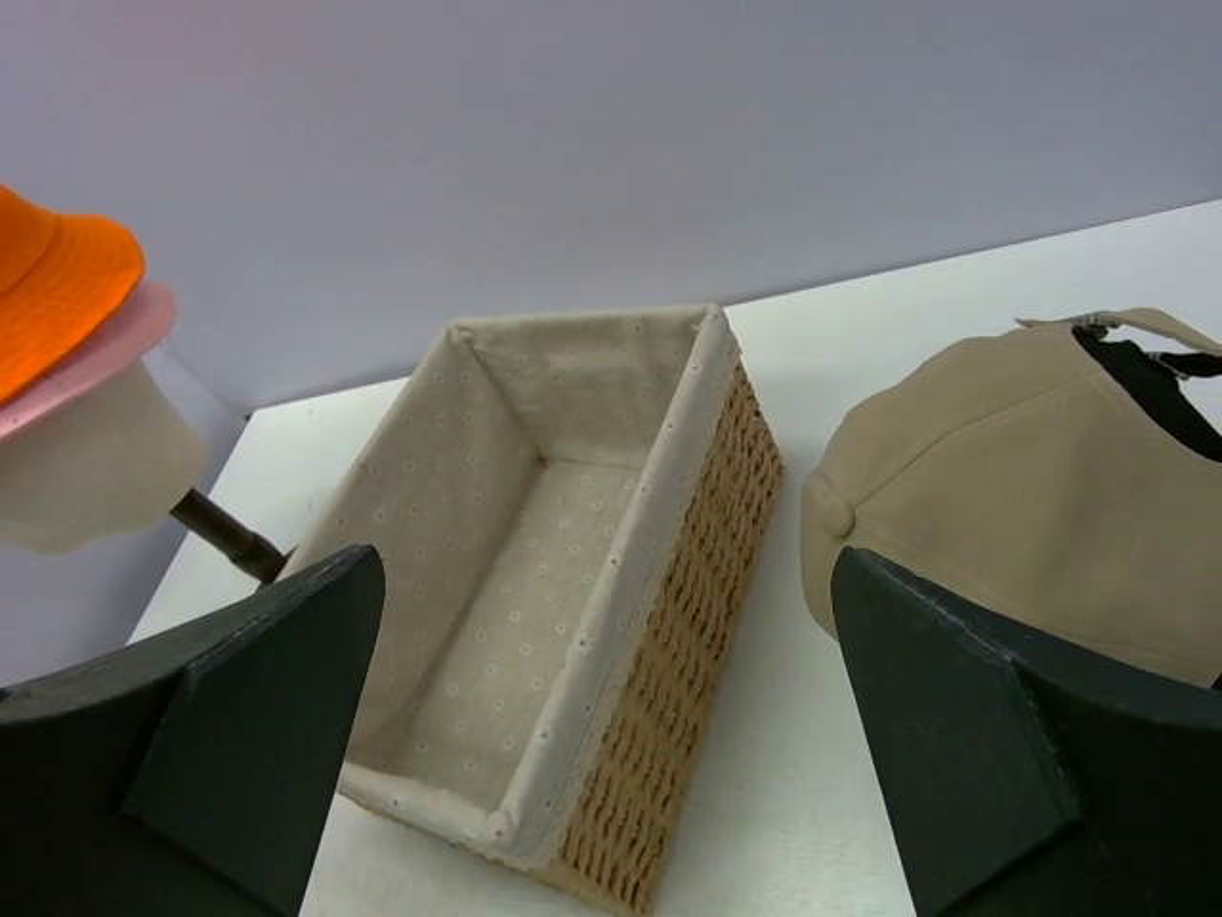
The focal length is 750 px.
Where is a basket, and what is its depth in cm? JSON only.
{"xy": [562, 491], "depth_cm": 69.5}
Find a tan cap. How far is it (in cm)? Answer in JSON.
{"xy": [1012, 476], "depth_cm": 26.8}
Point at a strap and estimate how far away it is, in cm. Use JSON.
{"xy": [1148, 319], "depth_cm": 30.1}
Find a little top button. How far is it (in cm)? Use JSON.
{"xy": [837, 516], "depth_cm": 31.1}
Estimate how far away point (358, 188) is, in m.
0.729
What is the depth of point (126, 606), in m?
0.868
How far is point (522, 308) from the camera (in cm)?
82.3
